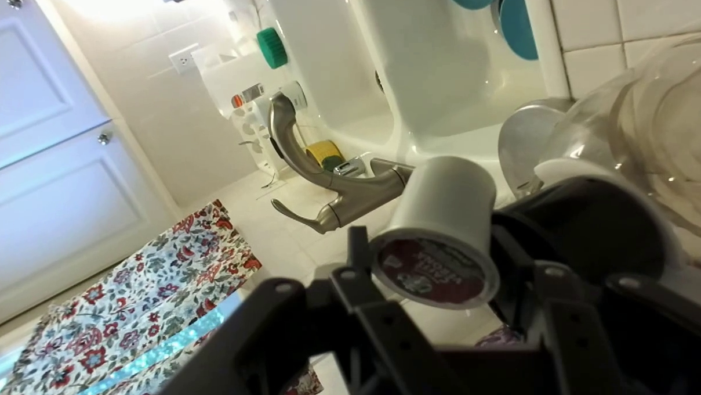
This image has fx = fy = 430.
1. Give me the depth of the faucet at x=360, y=197. No need to be exact.
750 mm
2. Depth to the white coffee pod at x=450, y=199, please. No need to be exact.
152 mm
3. From this vantage point, how far off is point x=698, y=164? No need to be exact.
309 mm
4. Depth to point x=475, y=247, please. No need to be exact.
137 mm
5. How far apart are the faucet at x=360, y=197 and point x=475, y=247 in real space, point to point? No need to be exact.
614 mm
